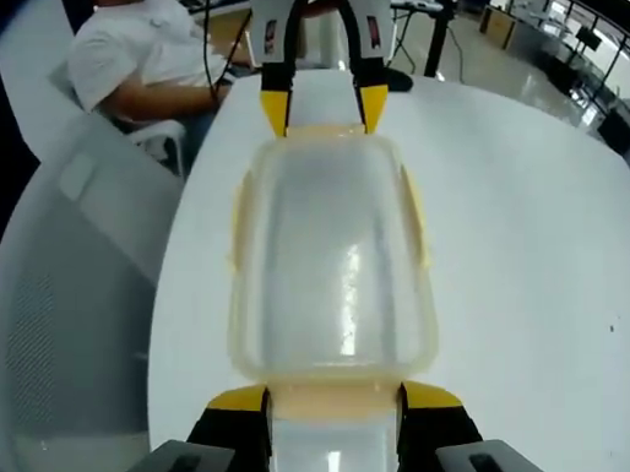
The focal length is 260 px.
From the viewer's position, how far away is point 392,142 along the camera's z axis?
293mm

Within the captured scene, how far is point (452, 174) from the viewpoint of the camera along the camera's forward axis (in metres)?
0.28

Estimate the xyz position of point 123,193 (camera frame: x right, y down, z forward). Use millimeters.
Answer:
(-219, -54, 233)

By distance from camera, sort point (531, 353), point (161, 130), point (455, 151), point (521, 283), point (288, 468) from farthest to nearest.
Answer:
point (161, 130)
point (455, 151)
point (521, 283)
point (531, 353)
point (288, 468)

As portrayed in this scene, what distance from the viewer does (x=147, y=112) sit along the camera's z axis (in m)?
0.51

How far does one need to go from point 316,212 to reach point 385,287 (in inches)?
3.04

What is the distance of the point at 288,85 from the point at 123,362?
11.98 inches

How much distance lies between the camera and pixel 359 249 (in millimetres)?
187

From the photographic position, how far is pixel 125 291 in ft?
0.72

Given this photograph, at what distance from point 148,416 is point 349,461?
0.20 meters

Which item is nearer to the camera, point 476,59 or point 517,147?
point 517,147

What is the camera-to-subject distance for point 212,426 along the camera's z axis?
0.07 meters

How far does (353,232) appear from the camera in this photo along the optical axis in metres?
0.19

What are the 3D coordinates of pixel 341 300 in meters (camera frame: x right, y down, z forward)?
(0.018, 0.044, 0.172)

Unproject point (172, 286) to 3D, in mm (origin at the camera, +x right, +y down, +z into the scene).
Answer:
(-149, 48, 235)

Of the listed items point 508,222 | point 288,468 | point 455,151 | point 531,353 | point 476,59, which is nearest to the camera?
point 288,468

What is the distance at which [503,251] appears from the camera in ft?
0.75

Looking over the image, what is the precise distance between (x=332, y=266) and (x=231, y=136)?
10.18 inches

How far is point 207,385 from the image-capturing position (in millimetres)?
188

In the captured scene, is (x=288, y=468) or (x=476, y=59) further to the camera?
(x=476, y=59)

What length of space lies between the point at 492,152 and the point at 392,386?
1.176ft

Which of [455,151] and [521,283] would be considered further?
[455,151]

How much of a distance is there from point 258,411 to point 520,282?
0.28 m
